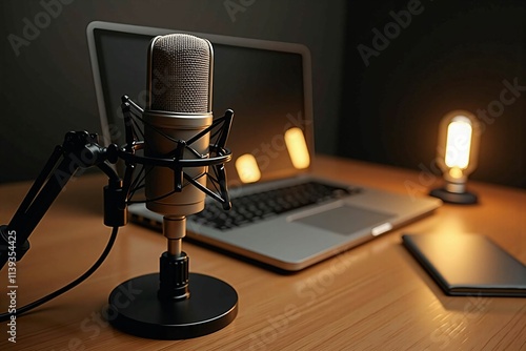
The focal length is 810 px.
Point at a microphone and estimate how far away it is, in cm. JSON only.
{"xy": [178, 193], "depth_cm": 70.1}
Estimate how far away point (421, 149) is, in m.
1.41
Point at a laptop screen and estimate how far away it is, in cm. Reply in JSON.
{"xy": [235, 87], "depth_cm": 104.5}
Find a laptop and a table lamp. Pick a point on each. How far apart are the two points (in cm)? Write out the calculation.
Laptop: pixel (258, 153), depth: about 108.6 cm
Table lamp: pixel (457, 156), depth: about 122.1 cm
Gap across the image: about 30.1 cm
Depth gap = 122.1 - 108.6 = 13.5 cm
Distance = sqrt(gap across the image^2 + depth gap^2) = sqrt(30.1^2 + 13.5^2) = 33.0 cm
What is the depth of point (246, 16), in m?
1.24
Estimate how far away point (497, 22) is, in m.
1.27
